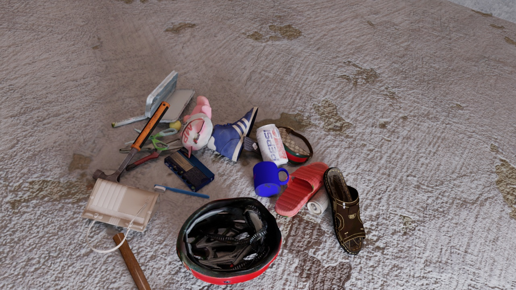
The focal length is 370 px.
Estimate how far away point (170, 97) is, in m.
1.24
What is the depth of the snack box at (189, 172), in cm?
115.9
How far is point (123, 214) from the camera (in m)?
0.95
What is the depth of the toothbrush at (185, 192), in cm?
110.5
